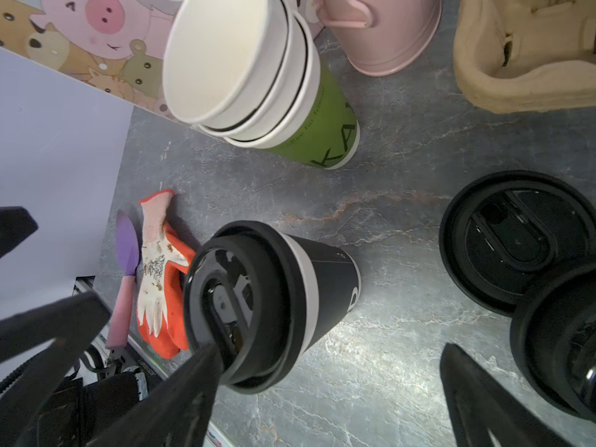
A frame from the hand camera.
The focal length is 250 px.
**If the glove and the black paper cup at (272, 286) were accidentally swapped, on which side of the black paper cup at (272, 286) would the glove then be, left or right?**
right

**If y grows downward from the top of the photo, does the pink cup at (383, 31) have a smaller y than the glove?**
yes

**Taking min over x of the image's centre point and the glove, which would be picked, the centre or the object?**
the object

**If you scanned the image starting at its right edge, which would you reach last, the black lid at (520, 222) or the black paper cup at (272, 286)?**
the black paper cup

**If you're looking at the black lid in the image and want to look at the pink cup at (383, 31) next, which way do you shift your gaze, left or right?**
left

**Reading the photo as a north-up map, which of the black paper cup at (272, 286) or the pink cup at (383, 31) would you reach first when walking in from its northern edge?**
the pink cup

